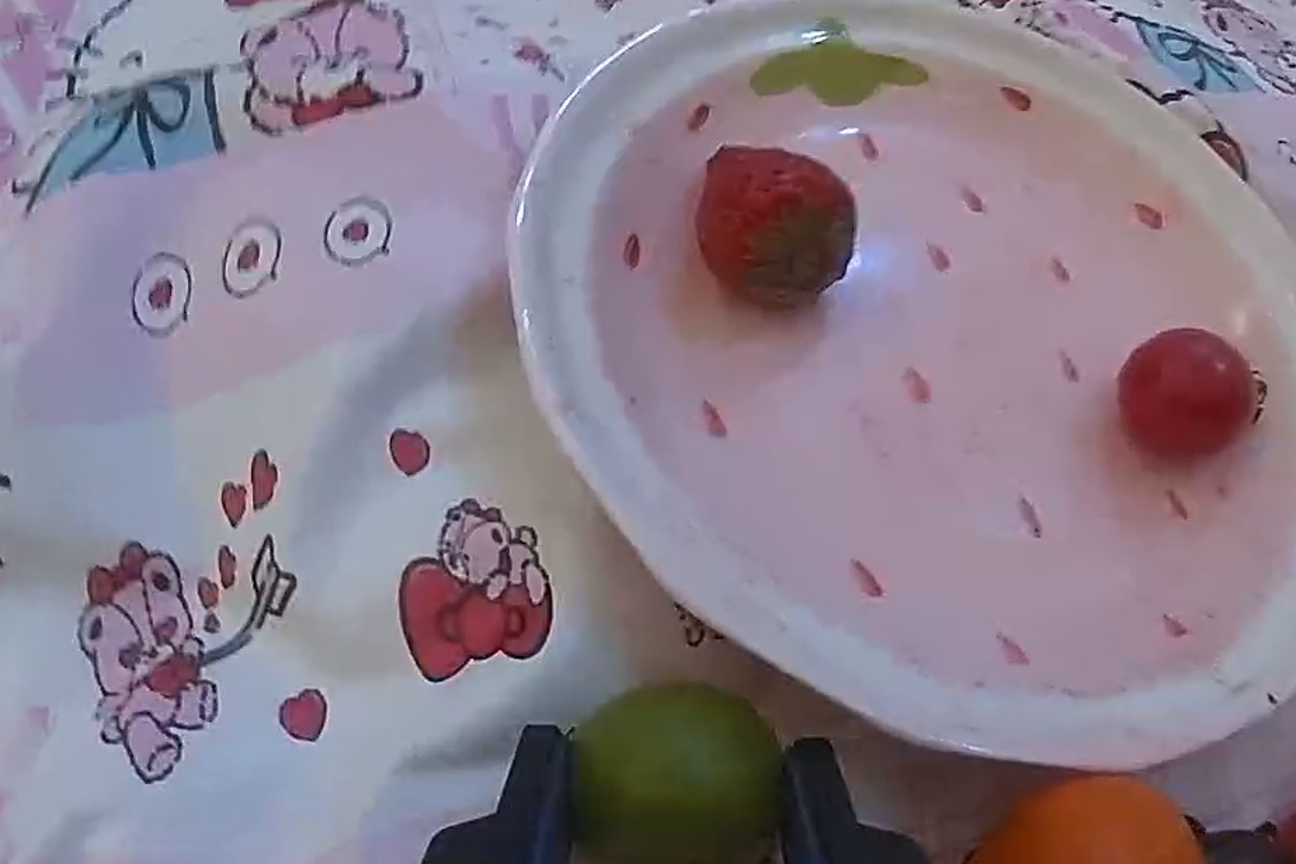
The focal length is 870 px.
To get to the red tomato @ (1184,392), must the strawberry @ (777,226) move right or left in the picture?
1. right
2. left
1
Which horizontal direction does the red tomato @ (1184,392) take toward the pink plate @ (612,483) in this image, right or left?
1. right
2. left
2
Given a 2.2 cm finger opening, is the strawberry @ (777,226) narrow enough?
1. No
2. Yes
1
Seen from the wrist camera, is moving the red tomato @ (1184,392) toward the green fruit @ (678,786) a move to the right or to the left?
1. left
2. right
1
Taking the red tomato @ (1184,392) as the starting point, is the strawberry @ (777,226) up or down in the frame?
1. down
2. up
2
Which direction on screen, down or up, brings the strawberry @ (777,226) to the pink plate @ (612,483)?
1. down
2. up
1
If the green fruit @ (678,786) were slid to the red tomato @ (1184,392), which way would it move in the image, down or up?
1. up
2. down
1
